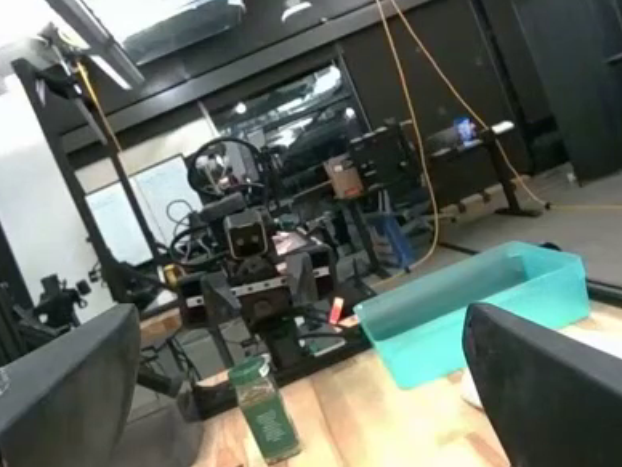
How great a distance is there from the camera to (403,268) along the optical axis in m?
4.31

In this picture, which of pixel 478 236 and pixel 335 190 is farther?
pixel 478 236

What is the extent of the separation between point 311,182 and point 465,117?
1528 mm

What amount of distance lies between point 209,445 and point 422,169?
4128 mm

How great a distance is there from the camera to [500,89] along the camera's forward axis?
484.2cm

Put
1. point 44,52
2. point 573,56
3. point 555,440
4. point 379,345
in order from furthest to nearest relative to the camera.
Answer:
point 573,56 → point 44,52 → point 379,345 → point 555,440

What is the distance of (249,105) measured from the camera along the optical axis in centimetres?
474.6

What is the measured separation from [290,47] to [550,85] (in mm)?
2265

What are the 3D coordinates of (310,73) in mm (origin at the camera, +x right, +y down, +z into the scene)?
(-16, -1453, 4752)

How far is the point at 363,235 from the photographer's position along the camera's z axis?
4.36 metres

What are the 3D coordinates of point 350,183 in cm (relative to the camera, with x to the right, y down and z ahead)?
(30.9, -40.2, 426.9)

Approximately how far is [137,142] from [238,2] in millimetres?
1505

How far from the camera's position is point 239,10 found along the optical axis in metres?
4.44

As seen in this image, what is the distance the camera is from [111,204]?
413.2 centimetres

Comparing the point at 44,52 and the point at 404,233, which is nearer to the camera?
the point at 44,52

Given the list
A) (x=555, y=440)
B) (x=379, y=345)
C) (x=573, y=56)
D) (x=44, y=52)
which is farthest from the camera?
(x=573, y=56)

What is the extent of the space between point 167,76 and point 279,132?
44.78 inches

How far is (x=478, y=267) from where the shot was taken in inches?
31.15

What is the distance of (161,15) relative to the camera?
4119 mm

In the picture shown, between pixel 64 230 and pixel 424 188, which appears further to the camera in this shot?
pixel 424 188

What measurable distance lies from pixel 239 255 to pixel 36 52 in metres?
3.82

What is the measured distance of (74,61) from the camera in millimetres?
3627

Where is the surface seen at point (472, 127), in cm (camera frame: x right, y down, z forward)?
(143.9, -95.1, 482.1)
